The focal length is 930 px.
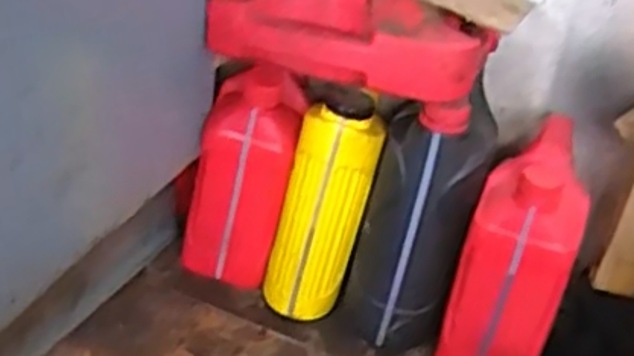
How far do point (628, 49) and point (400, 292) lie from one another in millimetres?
365

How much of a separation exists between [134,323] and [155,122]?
9.45 inches

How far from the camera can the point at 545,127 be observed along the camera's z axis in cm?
106.2

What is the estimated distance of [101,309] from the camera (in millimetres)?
1100

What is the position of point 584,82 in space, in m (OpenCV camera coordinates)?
(0.301, -0.107, 1.077)

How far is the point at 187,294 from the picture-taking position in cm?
113.4

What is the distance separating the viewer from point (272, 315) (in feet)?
3.728

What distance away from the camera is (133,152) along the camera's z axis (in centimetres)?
104.3

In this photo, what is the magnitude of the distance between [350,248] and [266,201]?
11.2 centimetres

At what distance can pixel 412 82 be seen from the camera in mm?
946

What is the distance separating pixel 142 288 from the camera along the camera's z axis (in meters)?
1.160

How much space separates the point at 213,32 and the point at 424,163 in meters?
0.266

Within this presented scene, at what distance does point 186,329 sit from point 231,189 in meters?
0.174

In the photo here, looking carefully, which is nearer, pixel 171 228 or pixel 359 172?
pixel 359 172

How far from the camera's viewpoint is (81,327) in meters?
1.066

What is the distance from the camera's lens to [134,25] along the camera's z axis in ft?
3.356

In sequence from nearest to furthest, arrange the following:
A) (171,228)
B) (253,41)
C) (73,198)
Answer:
1. (73,198)
2. (253,41)
3. (171,228)

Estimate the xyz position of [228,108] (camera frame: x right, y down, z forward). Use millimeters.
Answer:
(-101, -79, 1061)

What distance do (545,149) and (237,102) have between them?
13.58 inches

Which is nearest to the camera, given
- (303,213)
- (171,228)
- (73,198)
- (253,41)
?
(73,198)

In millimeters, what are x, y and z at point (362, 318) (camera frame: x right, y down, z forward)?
(54, 168, 1113)

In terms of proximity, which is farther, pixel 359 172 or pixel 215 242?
pixel 215 242

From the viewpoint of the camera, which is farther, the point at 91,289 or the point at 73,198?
the point at 91,289
